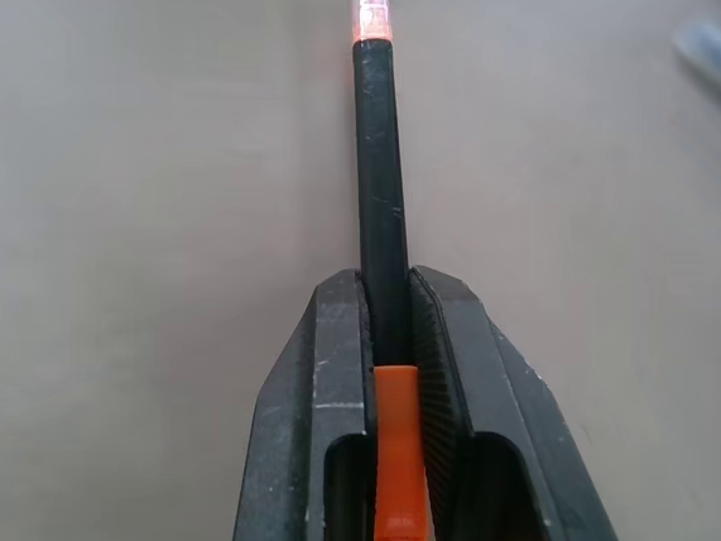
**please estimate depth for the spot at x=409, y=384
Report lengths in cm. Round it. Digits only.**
8

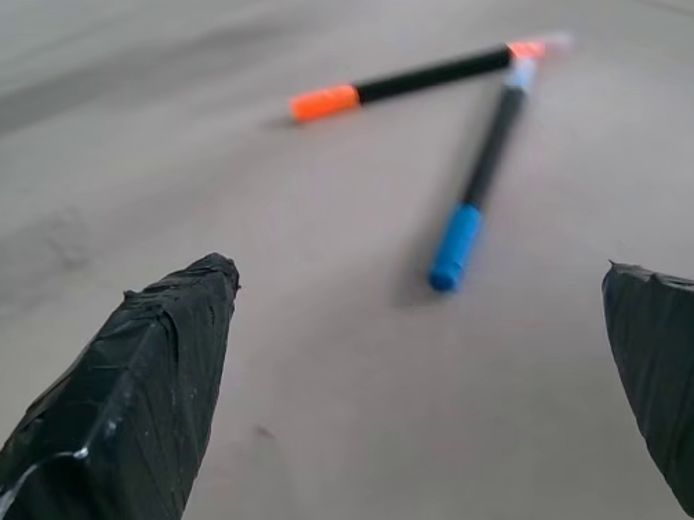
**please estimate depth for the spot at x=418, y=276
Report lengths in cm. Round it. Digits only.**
18

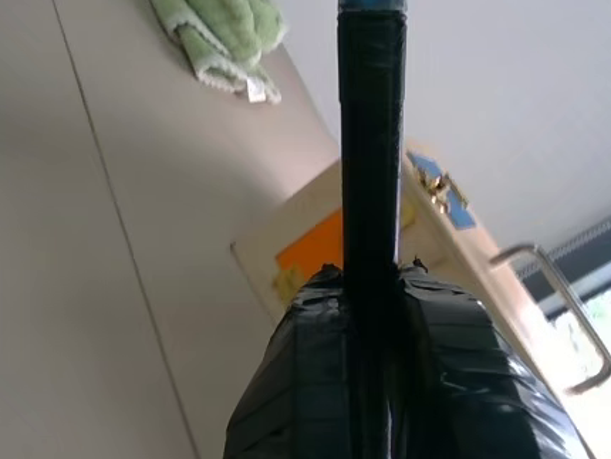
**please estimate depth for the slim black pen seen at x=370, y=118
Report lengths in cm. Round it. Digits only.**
8

